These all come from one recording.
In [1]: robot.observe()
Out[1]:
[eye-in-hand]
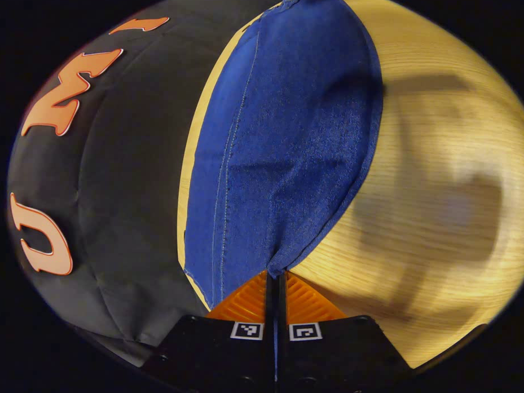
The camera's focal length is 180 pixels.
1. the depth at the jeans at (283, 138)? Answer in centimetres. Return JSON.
{"result_cm": 14.9}
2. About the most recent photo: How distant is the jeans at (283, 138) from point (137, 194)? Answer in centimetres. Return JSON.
{"result_cm": 49.7}
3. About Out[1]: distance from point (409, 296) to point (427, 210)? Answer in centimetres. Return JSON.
{"result_cm": 6.2}
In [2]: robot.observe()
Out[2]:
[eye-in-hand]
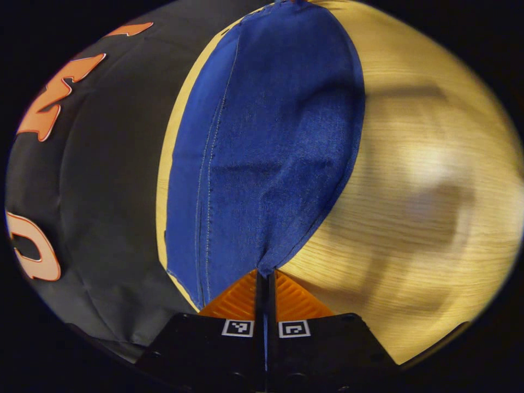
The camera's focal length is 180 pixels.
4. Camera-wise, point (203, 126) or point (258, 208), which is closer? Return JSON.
{"result": "point (258, 208)"}
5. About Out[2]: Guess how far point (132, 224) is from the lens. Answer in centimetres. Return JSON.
{"result_cm": 44.0}
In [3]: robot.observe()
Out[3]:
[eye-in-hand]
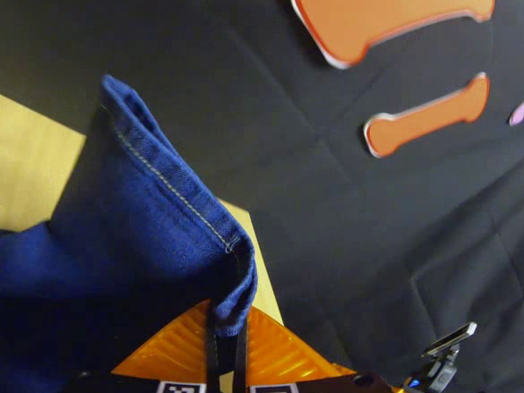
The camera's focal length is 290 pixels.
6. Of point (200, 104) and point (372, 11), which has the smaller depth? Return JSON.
{"result": "point (372, 11)"}
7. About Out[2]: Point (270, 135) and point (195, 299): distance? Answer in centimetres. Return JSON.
{"result_cm": 35.4}
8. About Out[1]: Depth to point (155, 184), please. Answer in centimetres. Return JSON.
{"result_cm": 49.9}
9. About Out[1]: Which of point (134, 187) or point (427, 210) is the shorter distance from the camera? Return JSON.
{"result": "point (427, 210)"}
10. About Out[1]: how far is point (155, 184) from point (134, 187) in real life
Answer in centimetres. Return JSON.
{"result_cm": 7.7}
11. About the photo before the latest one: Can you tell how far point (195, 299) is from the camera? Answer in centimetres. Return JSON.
{"result_cm": 27.6}
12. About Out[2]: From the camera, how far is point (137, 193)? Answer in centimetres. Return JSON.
{"result_cm": 45.4}
